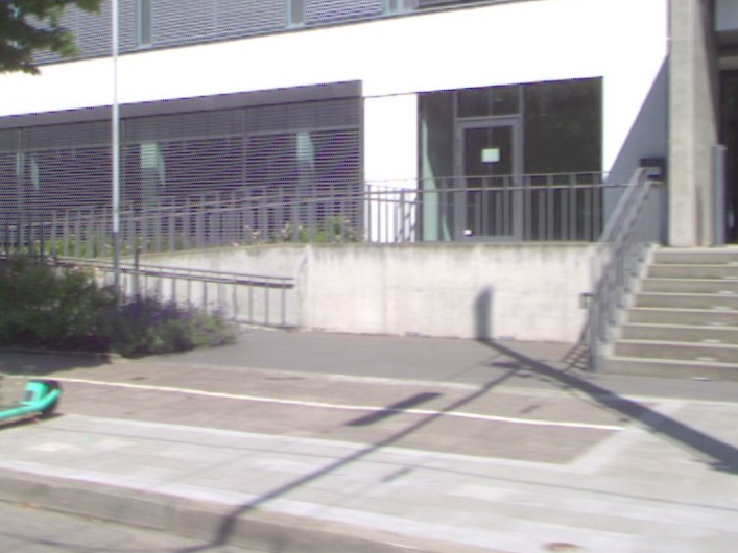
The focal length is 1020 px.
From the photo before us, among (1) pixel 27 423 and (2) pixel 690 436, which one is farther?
(1) pixel 27 423

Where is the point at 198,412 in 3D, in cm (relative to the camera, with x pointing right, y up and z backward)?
(-153, -116, -910)

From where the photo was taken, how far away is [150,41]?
891 inches

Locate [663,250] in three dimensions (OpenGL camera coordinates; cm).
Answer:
(361, 31, -1295)

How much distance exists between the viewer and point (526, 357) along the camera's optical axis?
12459 millimetres

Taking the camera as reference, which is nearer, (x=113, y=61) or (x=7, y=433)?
(x=7, y=433)

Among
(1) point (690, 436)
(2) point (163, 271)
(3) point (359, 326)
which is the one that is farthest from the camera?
(2) point (163, 271)

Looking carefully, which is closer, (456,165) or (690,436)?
(690,436)

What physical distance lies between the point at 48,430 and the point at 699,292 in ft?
25.1

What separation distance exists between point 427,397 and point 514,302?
4.74m

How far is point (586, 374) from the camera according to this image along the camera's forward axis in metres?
11.1

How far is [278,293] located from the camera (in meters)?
16.1

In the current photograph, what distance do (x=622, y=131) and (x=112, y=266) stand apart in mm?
9039

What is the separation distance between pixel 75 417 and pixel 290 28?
13.5m

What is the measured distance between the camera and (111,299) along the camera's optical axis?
14.4 m

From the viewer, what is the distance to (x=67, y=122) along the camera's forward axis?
77.9ft

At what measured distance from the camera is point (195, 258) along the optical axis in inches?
662

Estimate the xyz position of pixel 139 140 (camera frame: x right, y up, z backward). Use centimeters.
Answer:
(-520, 295, -2265)

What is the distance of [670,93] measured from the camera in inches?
613

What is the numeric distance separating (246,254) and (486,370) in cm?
605

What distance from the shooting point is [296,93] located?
807 inches

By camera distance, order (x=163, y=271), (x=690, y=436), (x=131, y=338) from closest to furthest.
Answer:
(x=690, y=436), (x=131, y=338), (x=163, y=271)

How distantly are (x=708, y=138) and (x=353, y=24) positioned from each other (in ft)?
23.0
